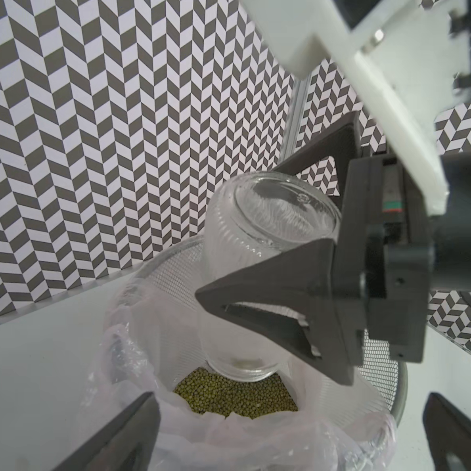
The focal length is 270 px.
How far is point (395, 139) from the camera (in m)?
0.086
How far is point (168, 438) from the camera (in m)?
0.134
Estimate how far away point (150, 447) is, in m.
0.087
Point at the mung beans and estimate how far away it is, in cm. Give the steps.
Location: (238, 397)
Edge pixels: (175, 389), (292, 398)
Size in the image = sqrt((292 - 175)**2 + (398 - 389)**2) = 117 px
Actual size ~ 15.3 cm
Depth = focal length * actual size / size in the image = 270 * 15.3 / 117 = 35.3 cm
